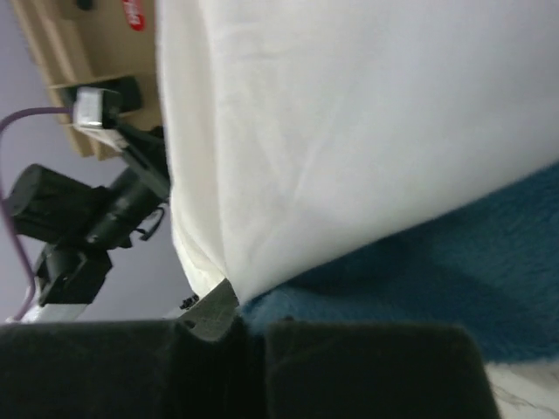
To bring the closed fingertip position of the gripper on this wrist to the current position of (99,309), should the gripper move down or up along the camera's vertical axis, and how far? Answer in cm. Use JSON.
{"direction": "down", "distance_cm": 22.0}

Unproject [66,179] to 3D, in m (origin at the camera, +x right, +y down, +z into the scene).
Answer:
(-0.227, -0.034, 0.357)

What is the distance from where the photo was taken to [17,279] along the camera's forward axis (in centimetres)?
73.2

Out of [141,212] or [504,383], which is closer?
[504,383]

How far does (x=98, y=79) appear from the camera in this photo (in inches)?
19.62

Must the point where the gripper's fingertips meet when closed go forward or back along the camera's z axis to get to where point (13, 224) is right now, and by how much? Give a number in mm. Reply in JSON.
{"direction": "forward", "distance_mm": 188}

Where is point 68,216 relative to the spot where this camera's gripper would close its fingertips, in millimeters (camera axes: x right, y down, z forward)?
(-222, -15, 212)

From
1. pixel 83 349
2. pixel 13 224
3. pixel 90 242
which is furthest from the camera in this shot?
pixel 90 242

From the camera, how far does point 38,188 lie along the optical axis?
33.1cm

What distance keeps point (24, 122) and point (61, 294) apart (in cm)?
47.0

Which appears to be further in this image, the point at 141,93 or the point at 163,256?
the point at 163,256

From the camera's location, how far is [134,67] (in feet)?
1.743

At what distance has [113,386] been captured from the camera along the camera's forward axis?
2.9cm

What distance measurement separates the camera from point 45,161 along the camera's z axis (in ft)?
2.314

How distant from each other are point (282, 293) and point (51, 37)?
1.848 ft

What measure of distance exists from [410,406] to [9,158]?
2.824 ft

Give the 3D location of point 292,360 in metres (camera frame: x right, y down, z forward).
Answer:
(0.001, 0.013, 0.030)

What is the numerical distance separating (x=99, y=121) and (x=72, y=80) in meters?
0.200

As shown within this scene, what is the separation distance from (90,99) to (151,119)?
0.731 feet

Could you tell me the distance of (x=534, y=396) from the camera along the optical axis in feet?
0.800

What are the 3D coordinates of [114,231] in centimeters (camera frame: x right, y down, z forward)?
(-19.3, 2.3, 39.1)

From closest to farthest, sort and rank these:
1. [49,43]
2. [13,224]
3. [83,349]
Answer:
[83,349] < [13,224] < [49,43]

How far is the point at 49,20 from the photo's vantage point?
1.486 feet

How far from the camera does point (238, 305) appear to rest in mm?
85

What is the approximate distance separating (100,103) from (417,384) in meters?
0.406

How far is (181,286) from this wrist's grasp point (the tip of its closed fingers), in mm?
848

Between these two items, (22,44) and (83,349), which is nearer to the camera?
(83,349)
